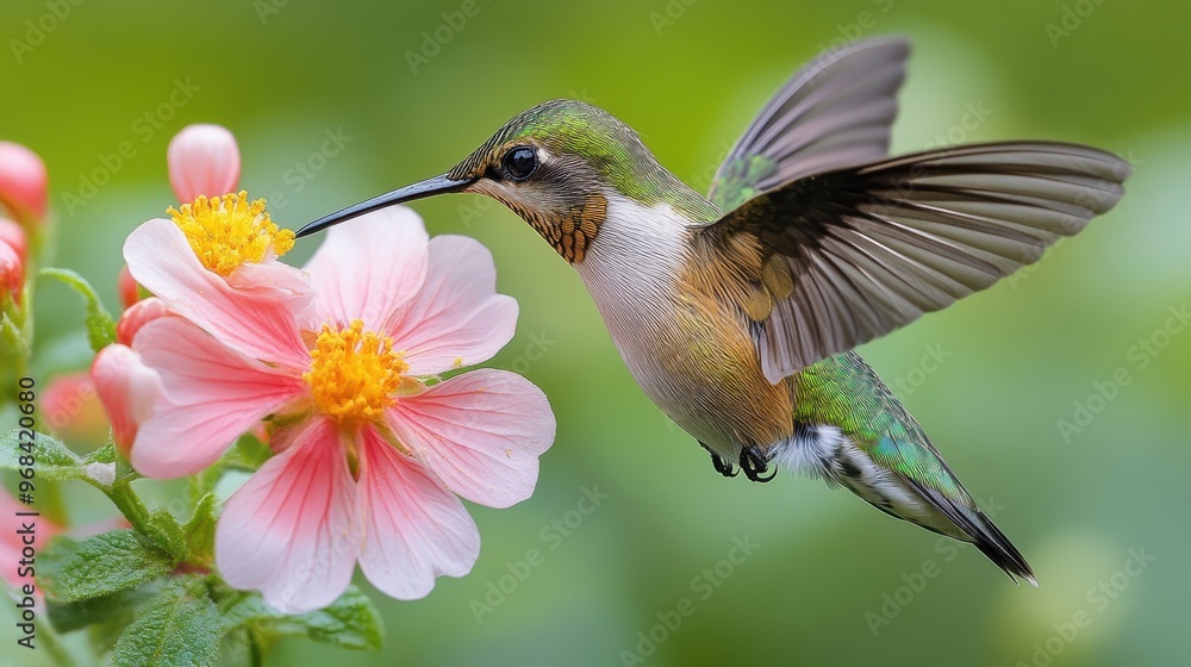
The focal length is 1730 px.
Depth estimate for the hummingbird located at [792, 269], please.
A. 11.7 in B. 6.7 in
B

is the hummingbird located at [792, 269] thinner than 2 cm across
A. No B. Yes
A

